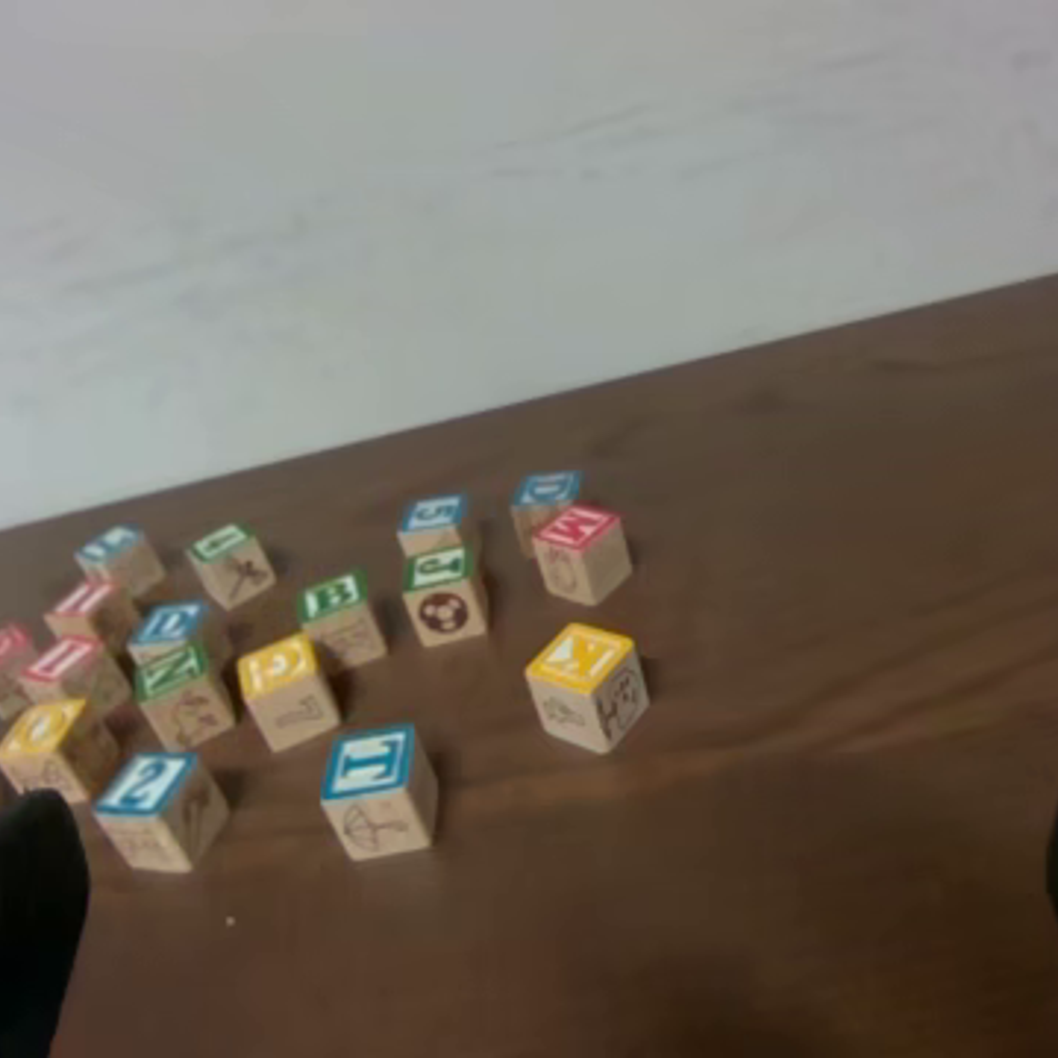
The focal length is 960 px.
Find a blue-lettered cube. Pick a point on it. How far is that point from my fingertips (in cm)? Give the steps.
Where the fingertips would meet: at (544, 874), depth ~ 9.5 cm
Blue-lettered cube: at (160, 809), depth ~ 32.6 cm
Ahead = object depth - fingertip depth = 32.6 - 9.5 = 23.1 cm
Right of the fingertips ~ -13.2 cm
Down from the fingertips ~ 6.3 cm
Straight-line distance = sqrt(ahead**2 + right**2 + down**2) = sqrt(23.1**2 + (-13.2)**2 + 6.3**2) = 27.3 cm
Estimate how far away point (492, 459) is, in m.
0.56
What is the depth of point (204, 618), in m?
0.43
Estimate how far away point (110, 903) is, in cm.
33.6
